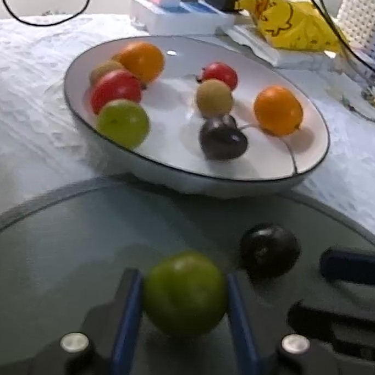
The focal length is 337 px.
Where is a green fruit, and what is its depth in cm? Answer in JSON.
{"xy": [185, 294], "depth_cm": 11.0}
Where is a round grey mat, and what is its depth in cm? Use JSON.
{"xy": [20, 282], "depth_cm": 12.8}
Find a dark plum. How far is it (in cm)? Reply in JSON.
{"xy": [270, 252], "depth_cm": 14.6}
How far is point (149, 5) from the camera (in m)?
0.331
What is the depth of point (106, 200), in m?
0.169
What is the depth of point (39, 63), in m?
0.249
